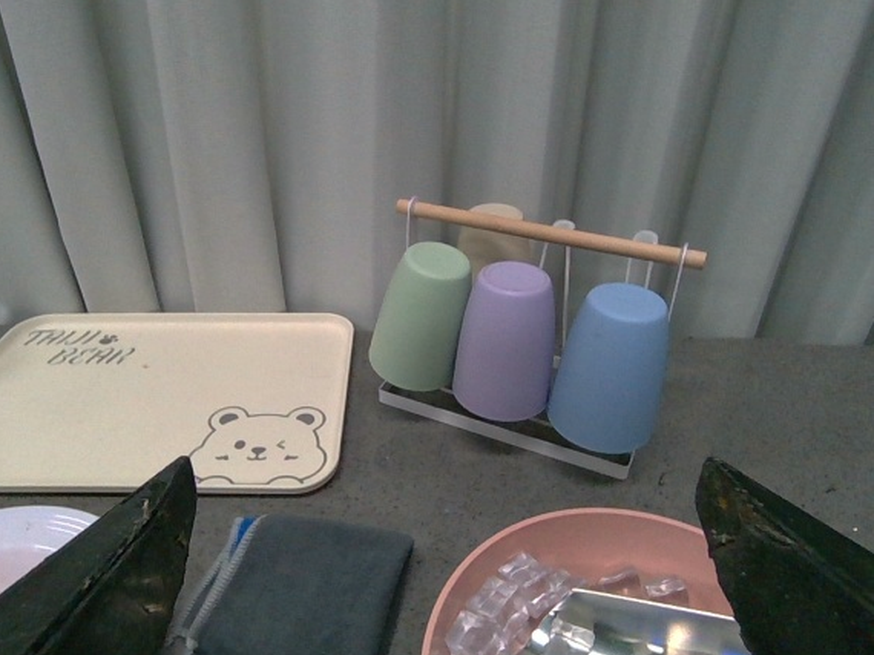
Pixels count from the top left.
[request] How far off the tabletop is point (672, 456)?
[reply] roughly 0.0 inches
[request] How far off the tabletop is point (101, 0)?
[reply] roughly 13.2 inches
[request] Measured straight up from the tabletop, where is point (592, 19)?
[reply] roughly 12.4 inches
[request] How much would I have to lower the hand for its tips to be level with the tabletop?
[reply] roughly 11.0 inches
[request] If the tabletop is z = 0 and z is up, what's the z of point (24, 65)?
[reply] roughly 11.3 inches
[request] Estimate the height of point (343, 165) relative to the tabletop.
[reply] roughly 7.5 inches
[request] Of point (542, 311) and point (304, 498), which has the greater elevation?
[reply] point (542, 311)
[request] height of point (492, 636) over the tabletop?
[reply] roughly 3.0 inches
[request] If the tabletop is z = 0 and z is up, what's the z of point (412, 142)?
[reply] roughly 8.3 inches
